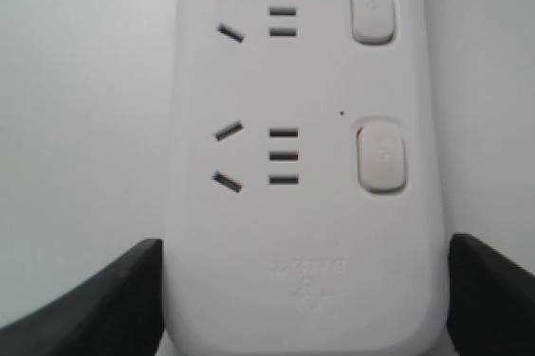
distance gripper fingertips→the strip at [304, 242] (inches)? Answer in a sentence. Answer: The separation between the fingertips and the strip measures 0.9 inches.
